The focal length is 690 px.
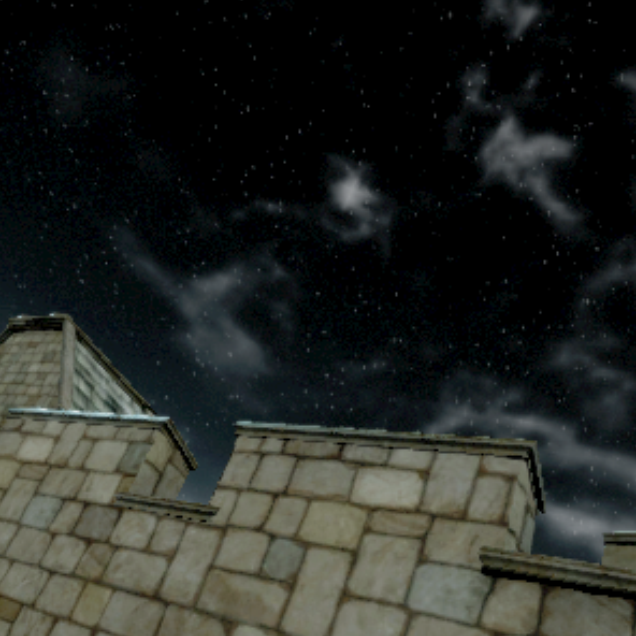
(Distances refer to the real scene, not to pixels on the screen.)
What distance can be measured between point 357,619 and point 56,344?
51.4ft

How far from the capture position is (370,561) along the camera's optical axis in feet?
14.8

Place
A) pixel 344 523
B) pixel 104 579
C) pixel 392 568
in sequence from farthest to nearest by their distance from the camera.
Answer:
pixel 104 579 → pixel 344 523 → pixel 392 568

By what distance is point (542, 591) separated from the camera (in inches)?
158

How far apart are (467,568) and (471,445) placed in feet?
3.01

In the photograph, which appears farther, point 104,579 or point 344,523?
point 104,579

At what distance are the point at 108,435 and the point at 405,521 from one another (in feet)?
10.5

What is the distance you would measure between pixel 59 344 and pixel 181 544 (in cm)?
1412

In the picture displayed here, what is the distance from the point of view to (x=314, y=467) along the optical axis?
526 cm

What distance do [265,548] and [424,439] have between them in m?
1.40

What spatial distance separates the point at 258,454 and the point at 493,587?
2164 millimetres

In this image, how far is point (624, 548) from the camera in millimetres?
5019

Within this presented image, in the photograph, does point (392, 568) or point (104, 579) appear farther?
point (104, 579)

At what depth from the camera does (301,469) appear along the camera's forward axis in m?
5.29

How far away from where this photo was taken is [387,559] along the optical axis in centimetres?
449

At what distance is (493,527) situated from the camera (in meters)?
4.42

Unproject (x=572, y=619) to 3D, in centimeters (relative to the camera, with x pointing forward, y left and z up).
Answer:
(386, -141, -171)

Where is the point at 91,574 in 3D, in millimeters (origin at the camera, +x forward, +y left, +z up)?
(5300, 1896, -2160)

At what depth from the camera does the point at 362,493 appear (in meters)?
4.94

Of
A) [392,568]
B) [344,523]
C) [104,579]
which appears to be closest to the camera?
[392,568]

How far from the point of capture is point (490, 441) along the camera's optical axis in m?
4.85

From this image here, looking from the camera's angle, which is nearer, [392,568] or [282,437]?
[392,568]

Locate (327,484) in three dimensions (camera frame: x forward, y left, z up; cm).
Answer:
(510, -7, -127)
